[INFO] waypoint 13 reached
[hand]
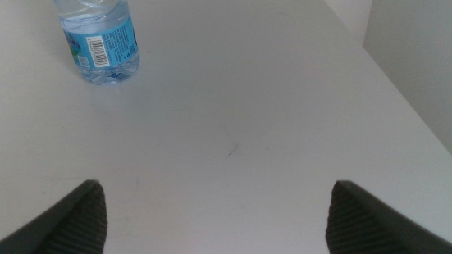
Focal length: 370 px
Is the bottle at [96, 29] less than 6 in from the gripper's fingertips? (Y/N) N
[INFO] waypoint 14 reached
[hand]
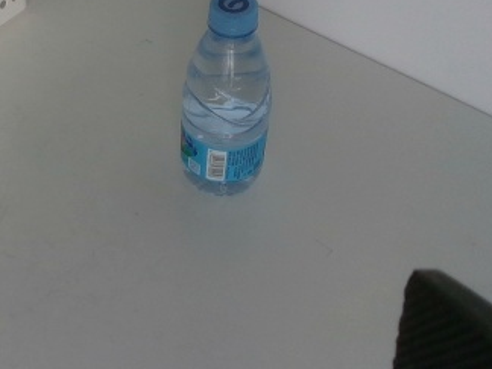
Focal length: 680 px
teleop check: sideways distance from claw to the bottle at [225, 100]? right 1.5 in
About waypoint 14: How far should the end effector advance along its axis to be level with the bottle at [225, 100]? 13.3 in
